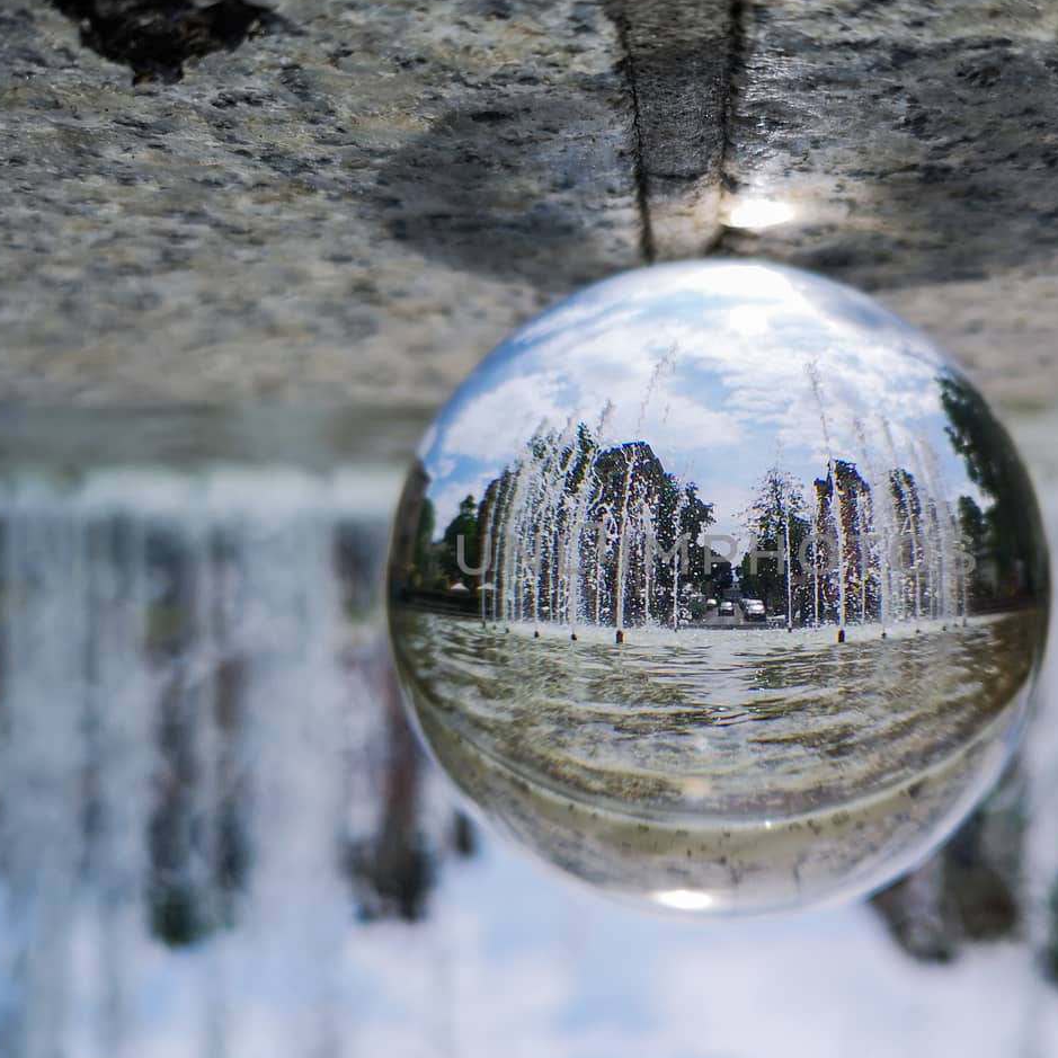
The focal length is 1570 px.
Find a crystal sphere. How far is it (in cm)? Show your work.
Position in the image: (718, 592)
Endpoints: (426, 435), (1010, 743)
Size in pixels = sqrt((1010 - 426)^2 + (743 - 435)^2) = 660 px
Physical size ≈ 8.0 cm
Depth = focal length * physical size / size in pixels = 1570 * 8.0 / 660 = 19.0 cm
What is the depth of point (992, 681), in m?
0.198
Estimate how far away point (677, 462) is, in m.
0.182
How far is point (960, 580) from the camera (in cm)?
19.1
